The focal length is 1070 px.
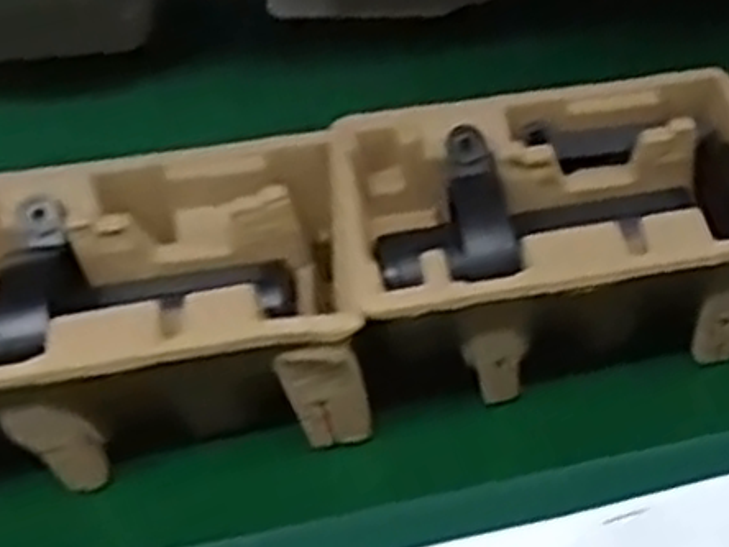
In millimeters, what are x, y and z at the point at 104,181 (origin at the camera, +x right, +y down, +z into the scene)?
(-128, -45, 616)

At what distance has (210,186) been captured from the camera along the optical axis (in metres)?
0.613

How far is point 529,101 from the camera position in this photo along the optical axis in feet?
1.979

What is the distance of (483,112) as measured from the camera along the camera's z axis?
0.597 m

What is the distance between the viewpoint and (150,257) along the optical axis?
1.978ft

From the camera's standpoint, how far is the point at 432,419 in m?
0.632

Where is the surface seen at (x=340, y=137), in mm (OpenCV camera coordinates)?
(-8, -71, 600)

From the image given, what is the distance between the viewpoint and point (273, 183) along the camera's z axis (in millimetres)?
607

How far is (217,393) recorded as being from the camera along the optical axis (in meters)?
0.597

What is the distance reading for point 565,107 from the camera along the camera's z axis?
0.601m

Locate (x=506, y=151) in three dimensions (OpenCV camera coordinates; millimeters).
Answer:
(78, -64, 579)

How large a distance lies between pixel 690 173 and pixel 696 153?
13 mm

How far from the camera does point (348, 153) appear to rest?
593 mm
